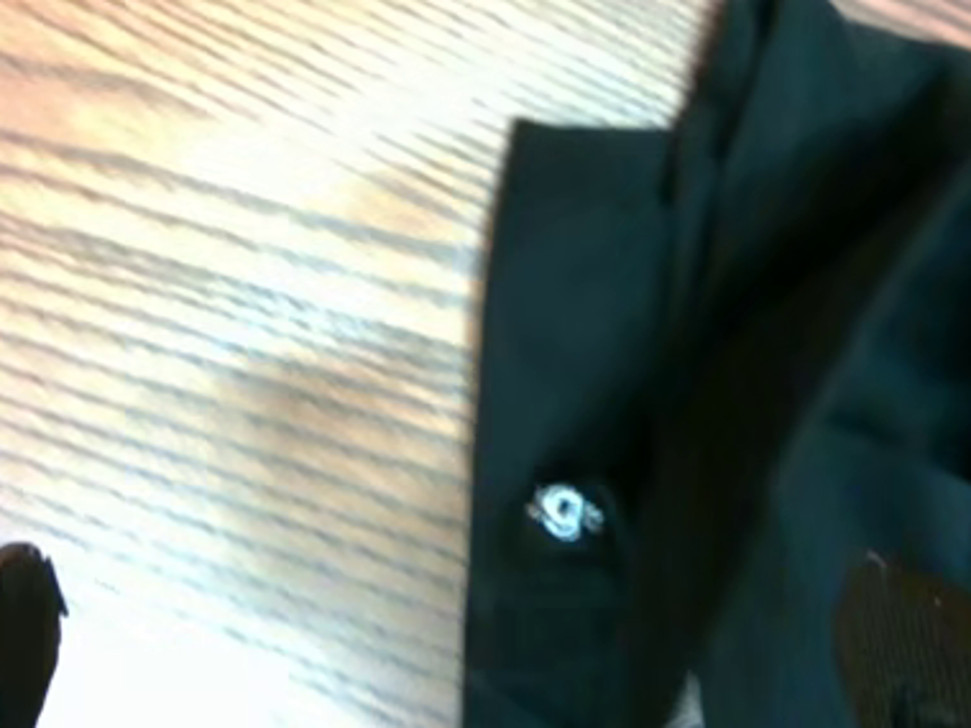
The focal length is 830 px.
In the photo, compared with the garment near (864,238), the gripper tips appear lower.
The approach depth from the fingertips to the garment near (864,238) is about 4.6 inches.
